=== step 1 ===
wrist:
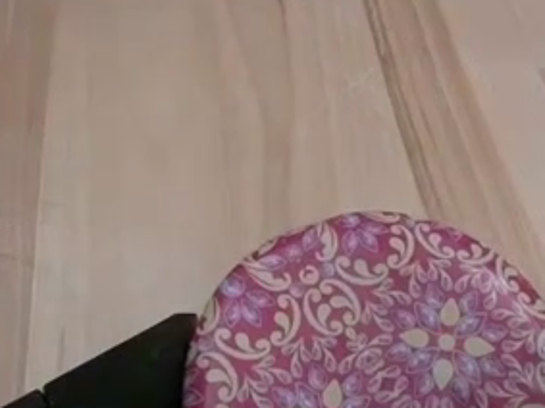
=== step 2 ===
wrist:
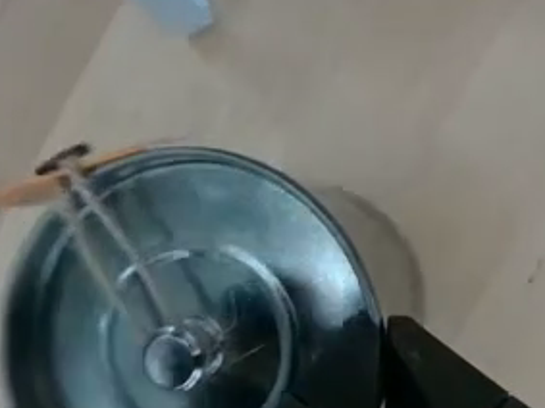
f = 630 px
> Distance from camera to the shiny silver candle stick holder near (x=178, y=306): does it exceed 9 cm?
Yes.
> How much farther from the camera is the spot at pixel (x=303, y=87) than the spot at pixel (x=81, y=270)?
11.3 cm.
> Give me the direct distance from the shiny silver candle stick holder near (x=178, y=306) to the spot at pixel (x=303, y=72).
14.5 cm.
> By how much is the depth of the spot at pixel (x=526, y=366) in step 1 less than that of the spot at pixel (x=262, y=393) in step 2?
4.2 cm.
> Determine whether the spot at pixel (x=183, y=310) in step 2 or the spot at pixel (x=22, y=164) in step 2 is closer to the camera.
The spot at pixel (x=183, y=310) in step 2.
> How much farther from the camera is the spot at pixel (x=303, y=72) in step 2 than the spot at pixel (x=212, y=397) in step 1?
16.6 cm.
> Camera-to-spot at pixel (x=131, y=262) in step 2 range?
13.5 cm.
